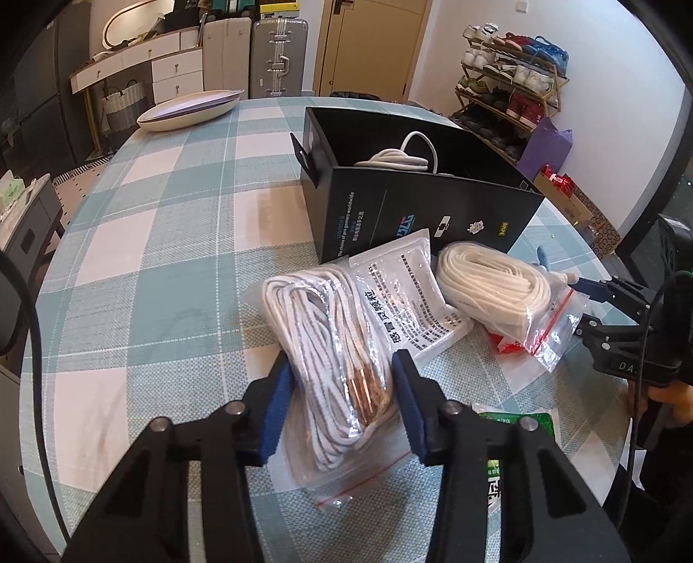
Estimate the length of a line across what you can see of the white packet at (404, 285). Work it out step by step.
Real size: about 7.4 cm
Edge pixels: (384, 244), (438, 354)
Size in pixels = sqrt((438 - 384)^2 + (354 - 244)^2) = 123 px
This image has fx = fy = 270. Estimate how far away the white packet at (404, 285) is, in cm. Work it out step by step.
Depth = focal length * real size / size in pixels = 270 * 7.4 / 123 = 16.2 cm
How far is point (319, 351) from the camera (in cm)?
11.2
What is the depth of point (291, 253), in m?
0.180
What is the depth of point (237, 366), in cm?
12.7
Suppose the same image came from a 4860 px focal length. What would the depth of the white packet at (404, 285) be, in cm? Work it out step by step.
Depth = focal length * real size / size in pixels = 4860 * 7.4 / 123 = 292.4 cm
